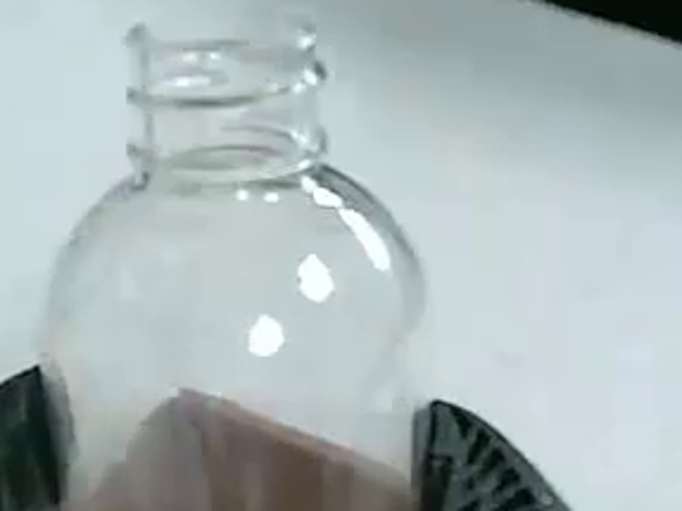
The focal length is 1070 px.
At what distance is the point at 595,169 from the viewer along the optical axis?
399 millimetres

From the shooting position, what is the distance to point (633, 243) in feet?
1.216

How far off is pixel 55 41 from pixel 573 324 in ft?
0.832

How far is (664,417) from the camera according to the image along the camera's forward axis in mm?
316

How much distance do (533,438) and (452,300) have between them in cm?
5.7

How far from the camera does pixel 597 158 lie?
0.404m

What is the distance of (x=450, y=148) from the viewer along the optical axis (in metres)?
0.407

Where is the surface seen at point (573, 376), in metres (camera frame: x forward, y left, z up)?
(0.325, -0.069, -0.036)

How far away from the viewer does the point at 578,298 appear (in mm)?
350

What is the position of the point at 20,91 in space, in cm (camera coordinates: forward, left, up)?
(42.8, 13.0, 6.7)

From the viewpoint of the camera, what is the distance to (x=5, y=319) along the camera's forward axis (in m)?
0.334

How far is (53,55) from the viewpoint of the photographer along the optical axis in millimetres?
448

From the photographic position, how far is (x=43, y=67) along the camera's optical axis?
0.440m

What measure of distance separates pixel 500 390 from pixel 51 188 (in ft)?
0.577

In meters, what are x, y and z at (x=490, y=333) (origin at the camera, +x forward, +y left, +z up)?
(0.337, -0.046, -0.024)

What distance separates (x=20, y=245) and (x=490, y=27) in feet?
0.746

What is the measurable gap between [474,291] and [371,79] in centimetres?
12.5
